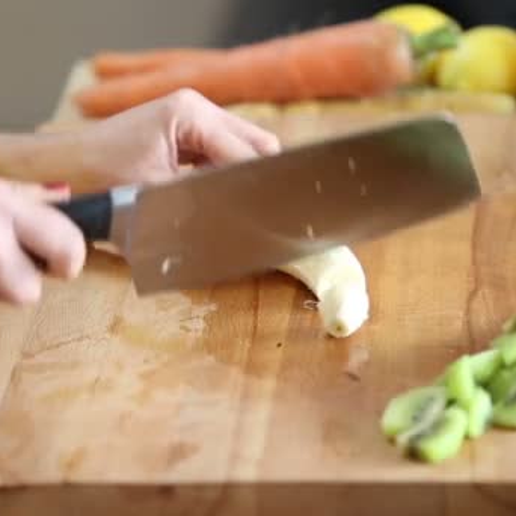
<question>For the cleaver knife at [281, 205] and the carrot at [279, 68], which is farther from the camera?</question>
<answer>the carrot</answer>
